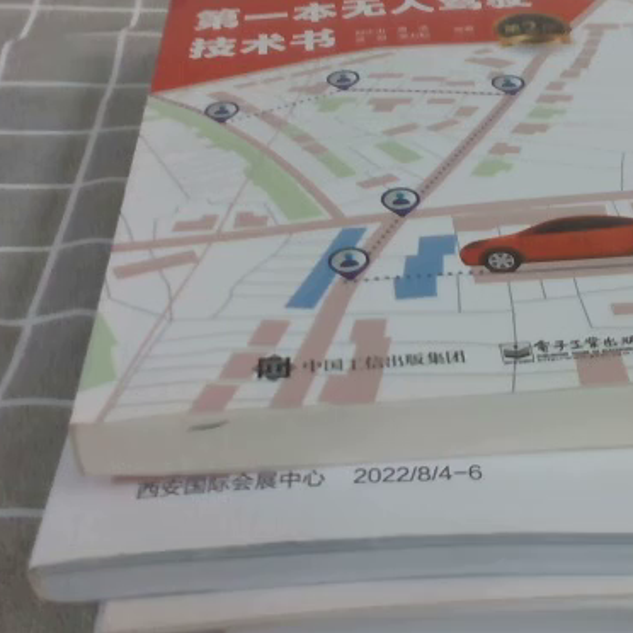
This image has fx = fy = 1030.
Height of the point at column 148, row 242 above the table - 5.6 centimetres.
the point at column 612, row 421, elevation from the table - 5.1 centimetres.
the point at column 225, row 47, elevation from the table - 5.6 centimetres.
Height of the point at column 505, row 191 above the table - 6.1 centimetres.
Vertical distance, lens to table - 21.6 centimetres.
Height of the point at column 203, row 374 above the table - 5.7 centimetres.
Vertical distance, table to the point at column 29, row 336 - 0.0 centimetres.
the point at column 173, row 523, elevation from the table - 4.0 centimetres.
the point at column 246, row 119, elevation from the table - 5.7 centimetres.
